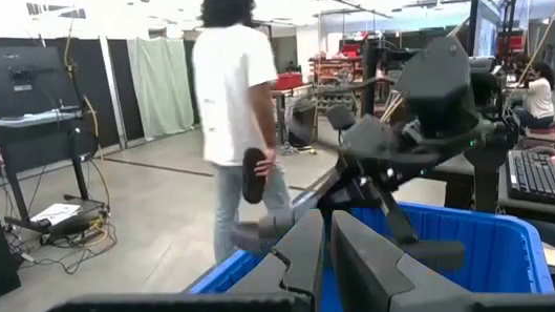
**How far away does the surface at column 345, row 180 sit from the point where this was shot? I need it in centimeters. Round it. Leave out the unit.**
40

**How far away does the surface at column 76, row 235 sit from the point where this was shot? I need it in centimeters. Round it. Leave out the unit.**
340

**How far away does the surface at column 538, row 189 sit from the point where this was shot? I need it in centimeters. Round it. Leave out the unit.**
95

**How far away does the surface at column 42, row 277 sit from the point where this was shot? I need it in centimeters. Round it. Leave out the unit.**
275

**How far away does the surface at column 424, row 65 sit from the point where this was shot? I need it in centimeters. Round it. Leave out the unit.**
30

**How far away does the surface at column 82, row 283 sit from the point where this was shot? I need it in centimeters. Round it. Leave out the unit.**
264

